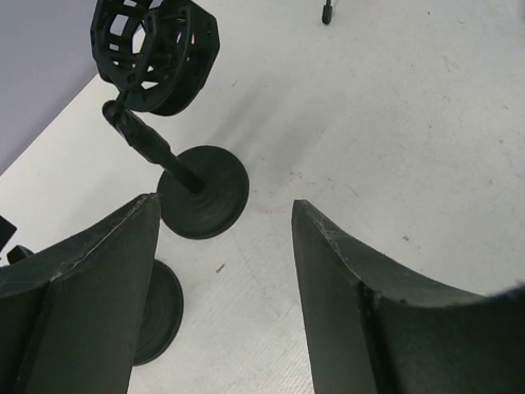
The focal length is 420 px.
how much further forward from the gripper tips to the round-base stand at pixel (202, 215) 15.7 centimeters forward.
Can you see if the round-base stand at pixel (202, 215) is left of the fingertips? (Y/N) Y.
